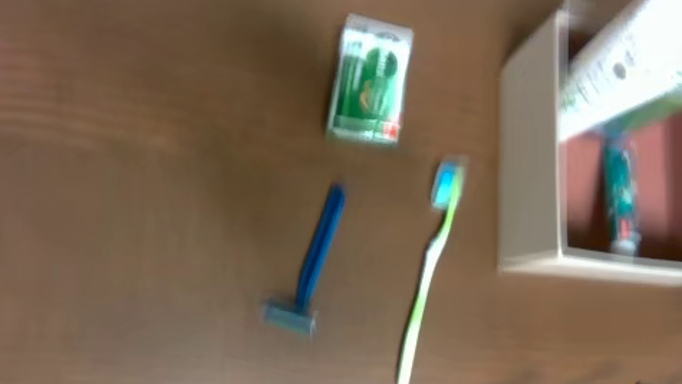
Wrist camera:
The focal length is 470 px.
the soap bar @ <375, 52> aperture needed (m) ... 0.05
